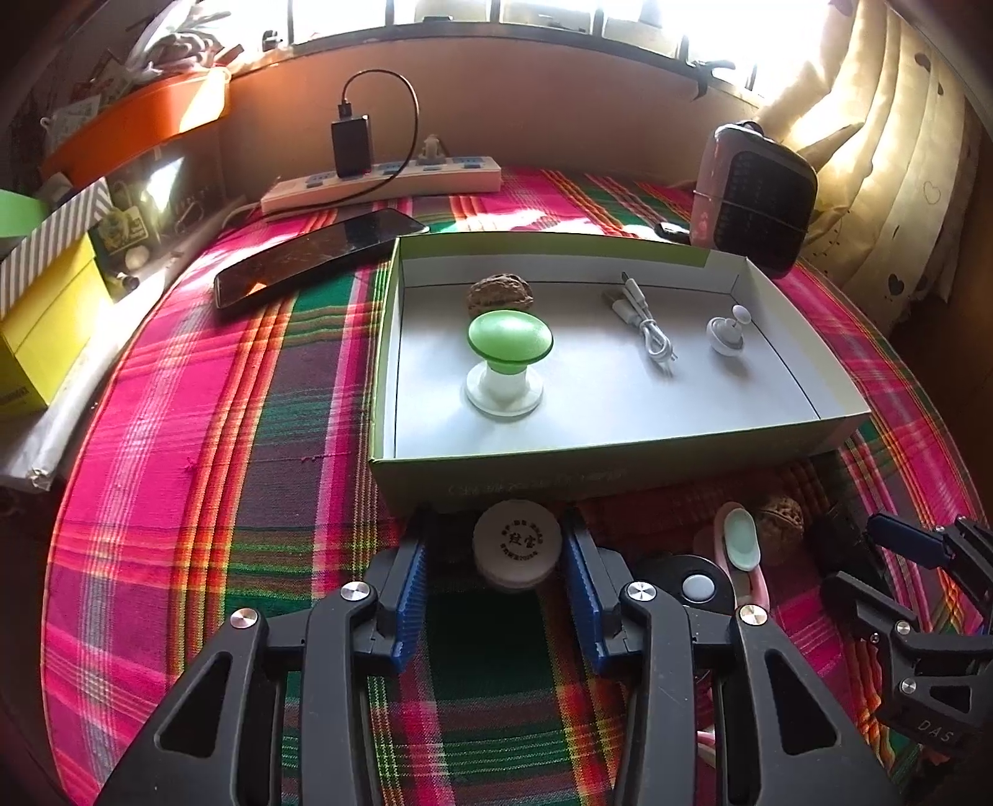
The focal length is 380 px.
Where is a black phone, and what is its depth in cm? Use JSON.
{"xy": [363, 239], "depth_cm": 24.0}
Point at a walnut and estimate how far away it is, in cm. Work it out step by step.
Position in the image: (498, 292)
Endpoints: (466, 298), (530, 289)
Size in pixels = √((530 - 466)² + (298 - 289)²) = 65 px
True size ≈ 3.1 cm
Depth = focal length × true size / size in pixels = 380 × 3.1 / 65 = 18.1 cm
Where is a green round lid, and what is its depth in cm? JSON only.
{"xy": [512, 340], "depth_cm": 13.9}
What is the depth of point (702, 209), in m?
0.251
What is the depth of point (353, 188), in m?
0.309
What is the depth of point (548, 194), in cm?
35.2
